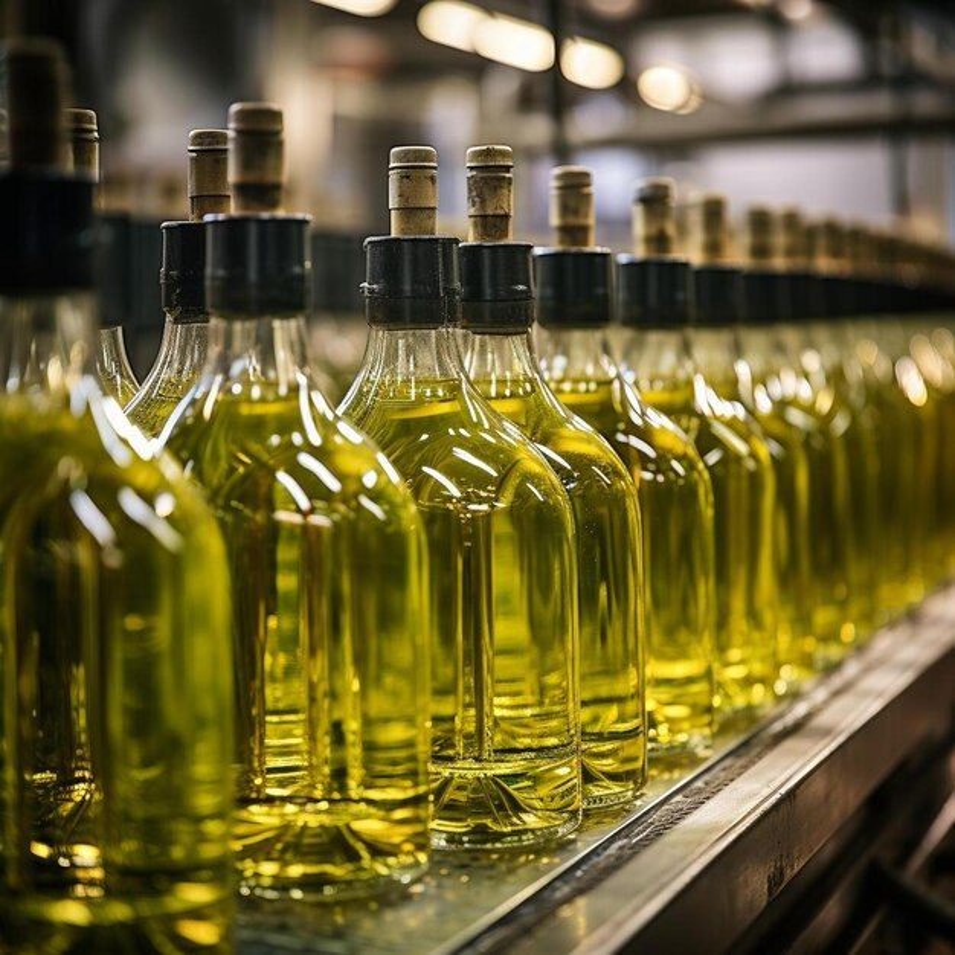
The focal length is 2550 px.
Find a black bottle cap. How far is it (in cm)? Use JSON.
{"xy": [257, 264], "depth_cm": 95.7}
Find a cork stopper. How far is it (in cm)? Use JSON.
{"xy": [255, 156], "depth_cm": 94.9}
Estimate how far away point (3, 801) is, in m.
0.892
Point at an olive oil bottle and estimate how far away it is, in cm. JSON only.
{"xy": [307, 568], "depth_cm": 97.0}
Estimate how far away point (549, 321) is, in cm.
123.1
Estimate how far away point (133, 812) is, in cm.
88.2
